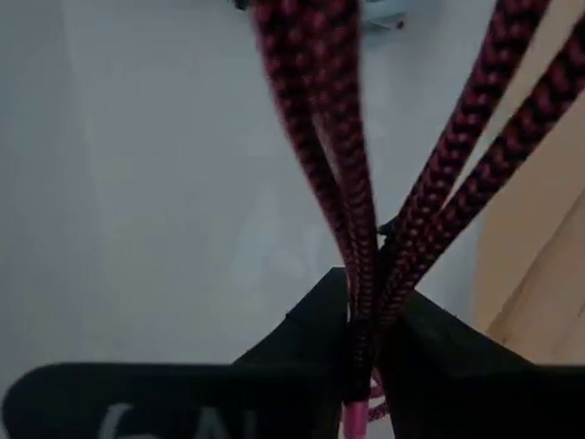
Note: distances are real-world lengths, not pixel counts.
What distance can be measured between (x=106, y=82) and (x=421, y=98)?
11.2cm

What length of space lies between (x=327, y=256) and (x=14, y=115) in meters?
0.126

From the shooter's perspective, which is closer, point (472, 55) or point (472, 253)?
point (472, 55)

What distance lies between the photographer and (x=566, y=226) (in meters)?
0.150

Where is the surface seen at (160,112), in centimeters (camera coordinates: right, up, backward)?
(-4.7, 3.8, -14.6)

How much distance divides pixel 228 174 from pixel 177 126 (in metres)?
0.025

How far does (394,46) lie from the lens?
0.133m

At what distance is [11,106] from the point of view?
0.152m

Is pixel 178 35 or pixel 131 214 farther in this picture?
pixel 131 214

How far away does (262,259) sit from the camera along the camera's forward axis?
0.158 metres

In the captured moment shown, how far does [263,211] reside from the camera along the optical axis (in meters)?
0.153

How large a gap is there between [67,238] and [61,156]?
0.032 m

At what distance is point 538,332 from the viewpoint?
163mm

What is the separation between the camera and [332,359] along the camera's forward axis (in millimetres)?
60

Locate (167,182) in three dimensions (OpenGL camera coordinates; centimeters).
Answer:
(-4.6, 1.4, -15.3)

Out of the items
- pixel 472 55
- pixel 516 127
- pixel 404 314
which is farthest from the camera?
pixel 472 55

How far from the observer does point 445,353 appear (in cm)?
6.0
